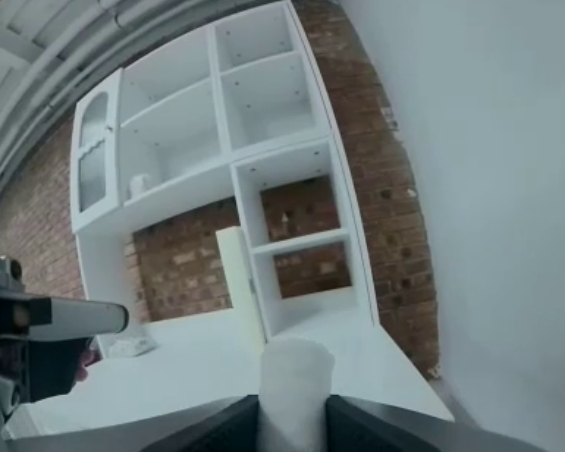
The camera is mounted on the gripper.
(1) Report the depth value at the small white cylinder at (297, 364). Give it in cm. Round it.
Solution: 9 centimeters
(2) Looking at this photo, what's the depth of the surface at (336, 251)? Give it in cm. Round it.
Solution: 82 centimeters
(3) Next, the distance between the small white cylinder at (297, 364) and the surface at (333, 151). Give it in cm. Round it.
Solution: 56 centimeters
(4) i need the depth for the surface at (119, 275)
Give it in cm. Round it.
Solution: 86 centimeters
